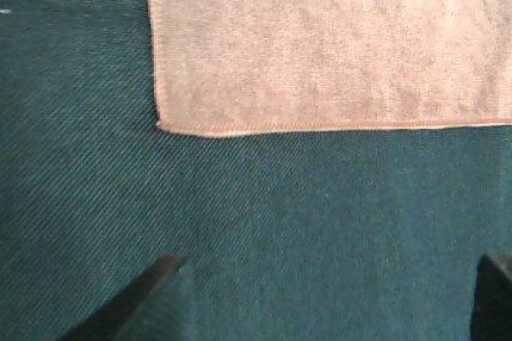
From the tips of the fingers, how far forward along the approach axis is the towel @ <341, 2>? 25.7 centimeters
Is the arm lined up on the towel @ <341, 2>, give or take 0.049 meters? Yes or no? yes
